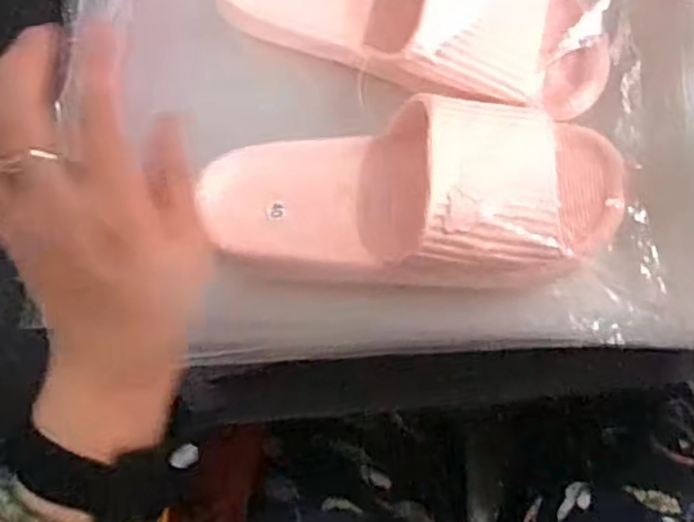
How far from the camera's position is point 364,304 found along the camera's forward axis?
45.8 cm

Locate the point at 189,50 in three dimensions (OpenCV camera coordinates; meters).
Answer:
(-0.107, -0.145, 0.514)

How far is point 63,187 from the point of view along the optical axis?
313 millimetres

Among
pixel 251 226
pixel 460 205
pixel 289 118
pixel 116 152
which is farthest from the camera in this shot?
pixel 289 118

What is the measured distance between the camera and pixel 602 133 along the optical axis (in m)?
0.447

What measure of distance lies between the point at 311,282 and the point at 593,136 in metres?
0.193

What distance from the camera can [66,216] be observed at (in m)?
0.318

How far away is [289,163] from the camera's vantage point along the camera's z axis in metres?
0.465

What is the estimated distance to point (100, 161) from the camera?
310 millimetres

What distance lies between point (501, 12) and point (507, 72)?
4.0 cm

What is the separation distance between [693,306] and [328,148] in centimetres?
24.2

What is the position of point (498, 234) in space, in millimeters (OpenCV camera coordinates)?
(84, -15, 411)

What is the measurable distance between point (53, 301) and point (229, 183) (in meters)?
0.143

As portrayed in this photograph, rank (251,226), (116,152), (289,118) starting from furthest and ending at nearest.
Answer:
(289,118) → (251,226) → (116,152)

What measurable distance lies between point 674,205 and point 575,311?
95 mm

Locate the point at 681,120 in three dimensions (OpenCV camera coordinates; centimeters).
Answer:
(21.4, -9.0, 45.7)

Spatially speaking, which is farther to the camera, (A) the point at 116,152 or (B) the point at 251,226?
(B) the point at 251,226

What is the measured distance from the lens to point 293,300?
45.5 cm

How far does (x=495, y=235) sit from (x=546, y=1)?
16.3 centimetres

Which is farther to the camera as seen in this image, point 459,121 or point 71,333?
point 459,121

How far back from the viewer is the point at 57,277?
1.097ft

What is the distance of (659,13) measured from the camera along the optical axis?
459 mm
